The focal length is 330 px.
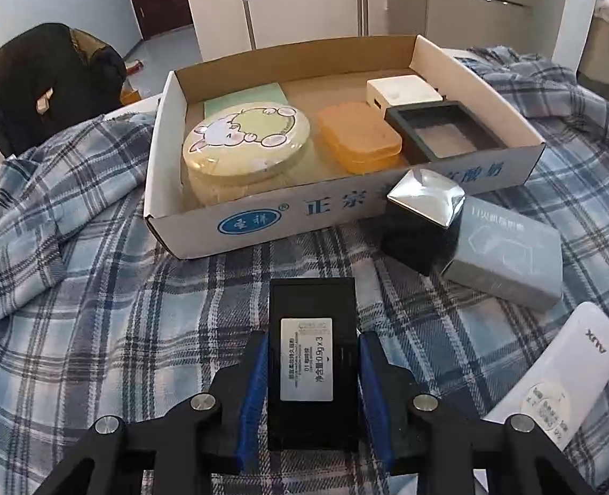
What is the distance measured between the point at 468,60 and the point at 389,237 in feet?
1.060

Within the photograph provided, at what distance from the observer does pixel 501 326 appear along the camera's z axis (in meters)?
0.137

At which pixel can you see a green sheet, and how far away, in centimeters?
(265, 94), 26.0 centimeters

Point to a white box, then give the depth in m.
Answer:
(402, 93), 0.226 m

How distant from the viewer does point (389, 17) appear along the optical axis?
1273 millimetres

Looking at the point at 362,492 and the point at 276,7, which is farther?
the point at 276,7

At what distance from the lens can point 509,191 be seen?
190 millimetres

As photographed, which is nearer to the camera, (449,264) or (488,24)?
(449,264)

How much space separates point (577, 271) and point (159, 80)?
2745 mm

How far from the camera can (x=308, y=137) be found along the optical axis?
16.0 centimetres

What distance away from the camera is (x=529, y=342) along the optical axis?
0.130 metres

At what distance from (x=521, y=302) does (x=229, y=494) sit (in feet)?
0.535

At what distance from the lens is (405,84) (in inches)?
9.20

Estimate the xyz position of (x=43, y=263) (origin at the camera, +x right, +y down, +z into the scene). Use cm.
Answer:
(-17.7, 0.9, 17.1)

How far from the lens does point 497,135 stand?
0.204 m

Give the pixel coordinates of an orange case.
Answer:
[360, 135]

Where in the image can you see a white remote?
(576,370)

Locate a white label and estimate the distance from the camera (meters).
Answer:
(313,349), 0.109 meters

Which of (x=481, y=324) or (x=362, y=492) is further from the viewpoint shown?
(x=481, y=324)

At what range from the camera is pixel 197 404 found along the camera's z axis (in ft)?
0.244

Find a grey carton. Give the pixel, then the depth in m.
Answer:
(506,258), 0.137 m

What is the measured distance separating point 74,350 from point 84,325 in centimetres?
1.6

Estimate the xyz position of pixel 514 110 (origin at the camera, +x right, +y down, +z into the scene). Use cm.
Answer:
(14.7, -9.8, 18.1)
